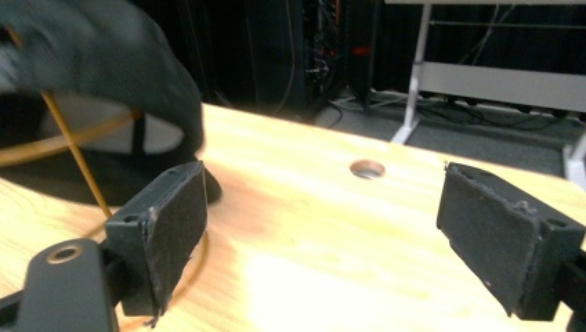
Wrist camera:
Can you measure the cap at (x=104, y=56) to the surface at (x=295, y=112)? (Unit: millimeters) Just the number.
1495
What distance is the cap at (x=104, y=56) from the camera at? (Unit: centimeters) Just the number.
17.4
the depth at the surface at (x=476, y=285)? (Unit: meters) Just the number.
0.270
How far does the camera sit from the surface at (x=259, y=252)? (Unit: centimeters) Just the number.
31.8
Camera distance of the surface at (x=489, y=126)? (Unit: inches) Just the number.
67.1
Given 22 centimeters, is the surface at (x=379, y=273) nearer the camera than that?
No
